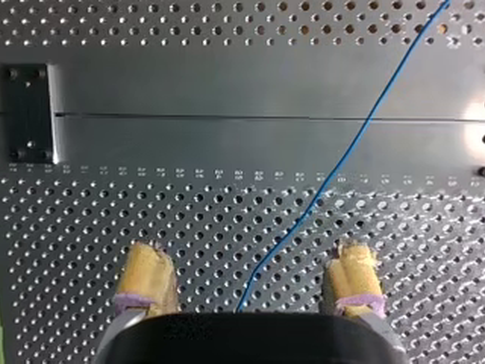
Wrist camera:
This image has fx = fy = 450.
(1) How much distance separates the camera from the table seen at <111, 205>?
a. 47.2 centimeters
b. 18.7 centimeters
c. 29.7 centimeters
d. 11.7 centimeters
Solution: a
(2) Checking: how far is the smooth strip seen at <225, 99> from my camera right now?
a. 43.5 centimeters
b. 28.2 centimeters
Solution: a
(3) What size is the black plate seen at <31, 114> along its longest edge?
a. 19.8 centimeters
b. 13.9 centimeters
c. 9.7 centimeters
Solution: c
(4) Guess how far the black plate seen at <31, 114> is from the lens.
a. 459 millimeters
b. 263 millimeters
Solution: a
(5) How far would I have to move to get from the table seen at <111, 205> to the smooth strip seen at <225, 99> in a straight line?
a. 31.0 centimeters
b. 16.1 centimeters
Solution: b
